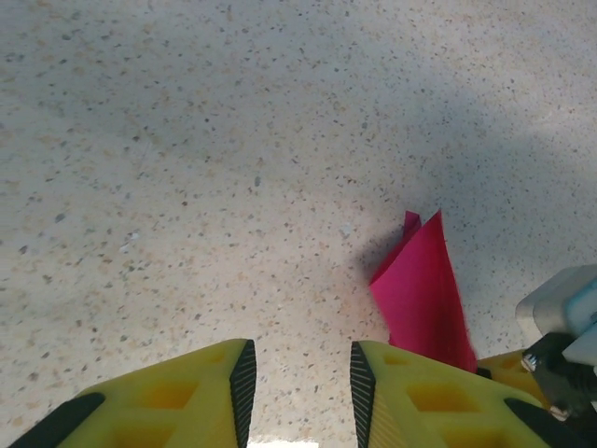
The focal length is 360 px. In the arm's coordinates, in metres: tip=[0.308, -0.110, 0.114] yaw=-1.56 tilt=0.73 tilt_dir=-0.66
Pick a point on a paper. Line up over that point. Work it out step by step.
Paper: at (413, 287)
Where the gripper would land: (205, 304)
Gap right in the image ≈ 0.134 m
Gap up in the image ≈ 0.004 m
Image right, in the arm's axes = (cos(yaw), sin(yaw)) = (cos(-1.56), sin(-1.56)) = (0.011, -1.000)
Image up, in the arm's axes = (-sin(yaw), cos(yaw)) = (1.000, 0.011)
Move = gap right × image right + gap up × image up = 0.134 × (0.011, -1.000) + 0.004 × (1.000, 0.011) = (0.005, -0.134) m
Goal = tip + move = (0.308, -0.110) + (0.005, -0.134) = (0.313, -0.244) m
Length of the move = √(0.005² + (-0.134)²) = 0.134 m
Lined up to begin with (within 0.02 m)? 0.134 ≥ 0.02, so no
